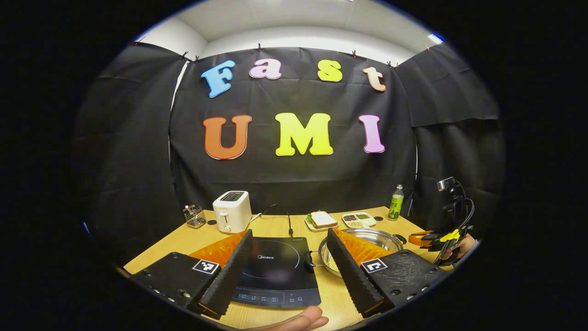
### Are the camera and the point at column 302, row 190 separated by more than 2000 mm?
no

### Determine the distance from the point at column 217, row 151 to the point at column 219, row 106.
Approximately 33.4 cm.

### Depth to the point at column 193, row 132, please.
76.7 cm.

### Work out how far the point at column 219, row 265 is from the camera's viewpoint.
That's 6.5 cm.

